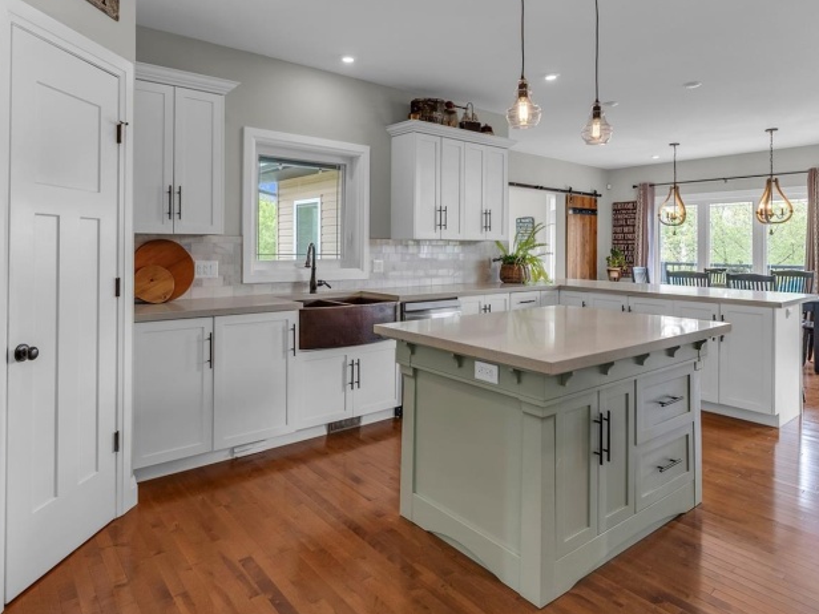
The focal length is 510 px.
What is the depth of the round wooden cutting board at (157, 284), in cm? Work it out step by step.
Opposite edges: (134, 285), (175, 285)
Actual span ≈ 25.3 cm
Span in the image = 175 - 134 = 41 px
Distance from the camera = focal length * actual span / span in the image = 510 * 25.3 / 41 = 314.7 cm
